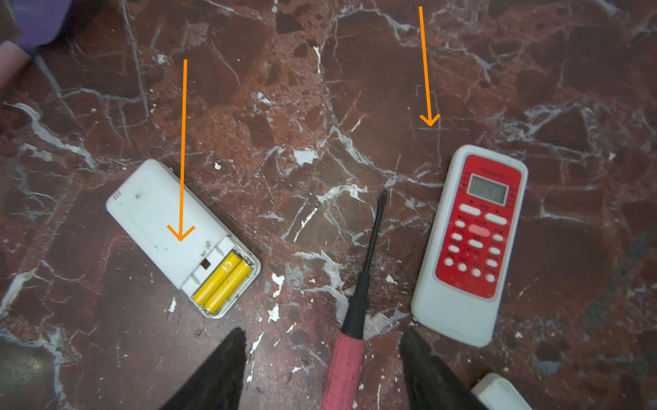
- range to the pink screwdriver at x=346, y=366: 0.155 metres
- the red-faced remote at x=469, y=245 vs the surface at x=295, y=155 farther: the surface at x=295, y=155
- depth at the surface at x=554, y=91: 0.201 metres
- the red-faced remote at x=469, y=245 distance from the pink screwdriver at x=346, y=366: 0.117 metres
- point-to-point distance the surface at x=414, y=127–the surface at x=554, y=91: 0.125 metres
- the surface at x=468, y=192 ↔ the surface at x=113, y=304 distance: 0.295 metres
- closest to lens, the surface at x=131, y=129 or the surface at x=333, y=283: the surface at x=333, y=283
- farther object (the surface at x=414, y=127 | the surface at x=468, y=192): the surface at x=414, y=127
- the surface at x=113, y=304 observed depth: 0.190 metres
